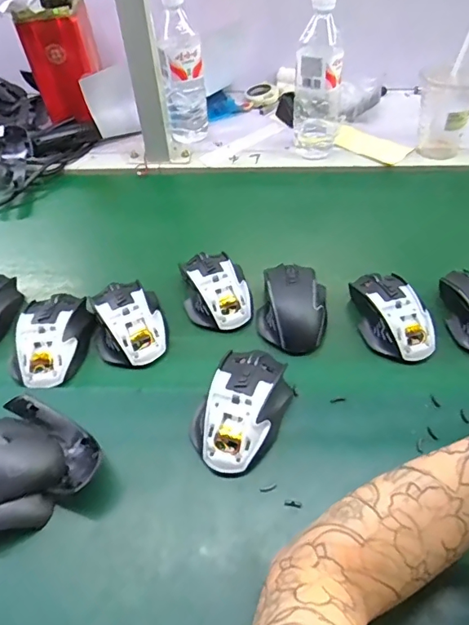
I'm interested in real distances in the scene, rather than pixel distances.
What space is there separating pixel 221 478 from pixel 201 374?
10.7cm

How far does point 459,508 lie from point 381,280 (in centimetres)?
26.7

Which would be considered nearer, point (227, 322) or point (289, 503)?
point (289, 503)

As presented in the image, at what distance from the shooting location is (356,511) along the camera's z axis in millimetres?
317

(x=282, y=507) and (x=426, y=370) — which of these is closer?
(x=282, y=507)

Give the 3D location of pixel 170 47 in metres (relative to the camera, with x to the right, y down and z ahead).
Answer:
(-0.094, -0.388, 0.686)

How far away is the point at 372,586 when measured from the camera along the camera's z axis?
11.81 inches

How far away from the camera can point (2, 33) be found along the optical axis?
0.900 m

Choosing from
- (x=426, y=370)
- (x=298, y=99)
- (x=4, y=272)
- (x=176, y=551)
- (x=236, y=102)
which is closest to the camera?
(x=176, y=551)

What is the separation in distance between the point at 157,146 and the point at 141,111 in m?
0.058

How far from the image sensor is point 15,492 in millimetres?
386

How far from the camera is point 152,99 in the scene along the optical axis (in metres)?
0.674

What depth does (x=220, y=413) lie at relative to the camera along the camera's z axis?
1.390ft

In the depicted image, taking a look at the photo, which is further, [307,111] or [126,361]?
[307,111]

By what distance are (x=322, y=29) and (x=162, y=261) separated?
1.255ft

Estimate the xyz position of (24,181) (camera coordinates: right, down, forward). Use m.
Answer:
(-0.308, -0.194, 0.713)

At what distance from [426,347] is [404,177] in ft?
1.124

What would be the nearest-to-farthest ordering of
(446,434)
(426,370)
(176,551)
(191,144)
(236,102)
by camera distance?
(176,551)
(446,434)
(426,370)
(191,144)
(236,102)

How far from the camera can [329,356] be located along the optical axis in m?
0.503

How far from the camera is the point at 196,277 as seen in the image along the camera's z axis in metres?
0.539

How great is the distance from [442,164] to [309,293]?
41.1 centimetres

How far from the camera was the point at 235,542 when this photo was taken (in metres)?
0.388

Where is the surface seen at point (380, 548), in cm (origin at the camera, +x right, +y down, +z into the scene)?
(8.9, 14.3, 30.4)
